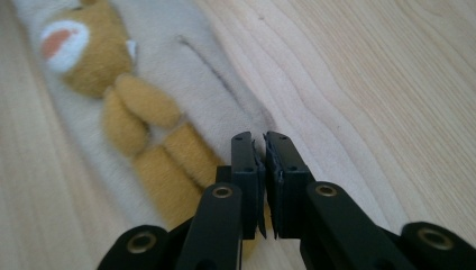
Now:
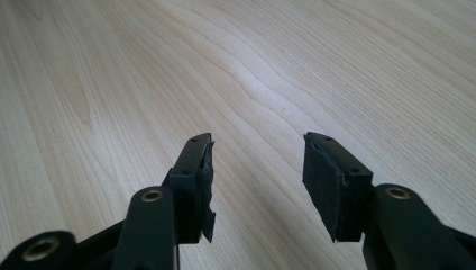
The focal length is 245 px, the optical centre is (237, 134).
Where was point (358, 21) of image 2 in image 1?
[432, 43]
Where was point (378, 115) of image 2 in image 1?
[435, 156]
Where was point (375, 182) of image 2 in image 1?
hidden
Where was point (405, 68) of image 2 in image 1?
[471, 109]
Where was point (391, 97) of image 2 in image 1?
[450, 139]
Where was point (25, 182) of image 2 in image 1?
[26, 152]
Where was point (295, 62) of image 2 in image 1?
[359, 75]
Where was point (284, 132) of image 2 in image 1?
[336, 154]
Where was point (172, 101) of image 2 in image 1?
hidden
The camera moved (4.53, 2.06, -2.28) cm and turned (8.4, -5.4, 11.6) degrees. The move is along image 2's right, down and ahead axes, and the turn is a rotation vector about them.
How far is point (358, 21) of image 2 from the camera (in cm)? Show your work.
Match in image 1: (432, 43)
Lens distortion: small
With the camera's turn undone = (432, 43) rotated by (-8.4, 5.4, -11.6) degrees = (440, 37)
Shift in x = 440 − 358 = 82 px
Pixels from centre = 440 − 237 = 203 px
Depth = (focal length × move right − pixels from centre × move ahead) ÷ shift = (245 × 4.53 − 203 × (-2.28)) ÷ 82 = (1109.85 − (-462.84)) ÷ 82 = 1572.69 ÷ 82 = 19.2 cm
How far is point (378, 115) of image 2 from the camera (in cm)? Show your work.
Match in image 1: (435, 156)
Lens distortion: small
With the camera's turn undone = (435, 156) rotated by (-8.4, 5.4, -11.6) degrees = (484, 149)
Shift in x = 484 − 378 = 106 px
Pixels from centre = 484 − 237 = 247 px
Depth = (focal length × move right − pixels from centre × move ahead) ÷ shift = (245 × 4.53 − 247 × (-2.28)) ÷ 106 = (1109.85 − (-563.16)) ÷ 106 = 1673.01 ÷ 106 = 15.8 cm
